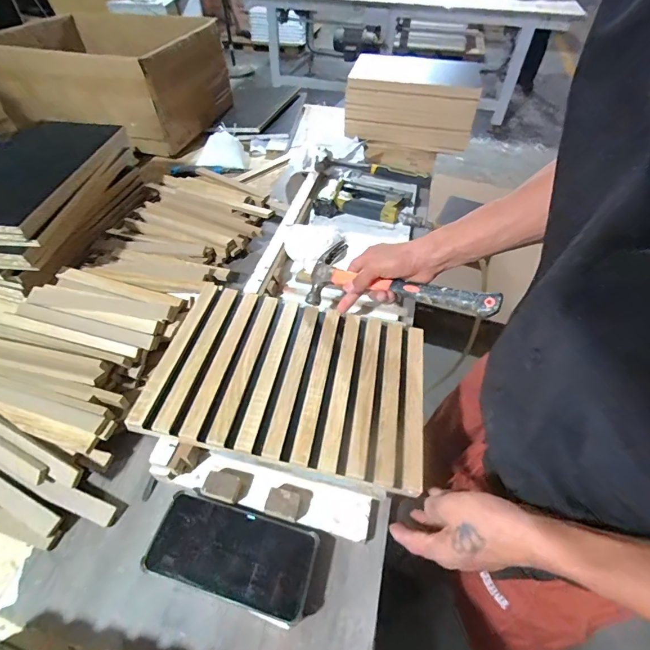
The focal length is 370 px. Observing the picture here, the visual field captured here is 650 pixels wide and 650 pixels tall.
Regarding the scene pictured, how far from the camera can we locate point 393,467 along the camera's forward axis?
431 millimetres

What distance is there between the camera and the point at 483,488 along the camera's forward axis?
48.8 cm

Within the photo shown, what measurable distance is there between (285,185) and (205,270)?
36.7cm

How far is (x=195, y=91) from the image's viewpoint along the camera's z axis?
3.245ft

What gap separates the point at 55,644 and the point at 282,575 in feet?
0.72

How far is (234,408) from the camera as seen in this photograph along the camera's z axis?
0.46 meters

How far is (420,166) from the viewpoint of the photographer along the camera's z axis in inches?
39.82

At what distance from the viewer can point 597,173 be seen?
25.1 cm

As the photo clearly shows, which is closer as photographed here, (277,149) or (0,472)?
(0,472)

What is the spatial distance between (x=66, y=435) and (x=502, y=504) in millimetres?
470

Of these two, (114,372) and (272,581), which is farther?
(114,372)

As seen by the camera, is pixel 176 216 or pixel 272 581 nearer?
pixel 272 581

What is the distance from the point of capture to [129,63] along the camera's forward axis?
0.80 metres

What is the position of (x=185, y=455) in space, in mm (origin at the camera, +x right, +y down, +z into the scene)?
(-160, 150, 439)

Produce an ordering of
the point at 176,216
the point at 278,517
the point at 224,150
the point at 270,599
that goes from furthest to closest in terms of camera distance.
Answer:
the point at 224,150
the point at 176,216
the point at 278,517
the point at 270,599

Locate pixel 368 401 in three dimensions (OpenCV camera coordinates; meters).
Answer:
(0.056, 0.096, 0.481)

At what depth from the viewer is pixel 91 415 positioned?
0.45 meters

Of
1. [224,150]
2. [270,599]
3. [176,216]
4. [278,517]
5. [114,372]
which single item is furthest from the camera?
[224,150]

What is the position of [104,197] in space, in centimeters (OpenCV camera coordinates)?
(-44.1, -25.6, 73.4)

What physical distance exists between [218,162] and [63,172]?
360mm

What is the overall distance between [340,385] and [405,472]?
0.13 metres

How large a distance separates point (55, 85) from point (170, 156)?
359 millimetres

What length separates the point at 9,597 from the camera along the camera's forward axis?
392 mm
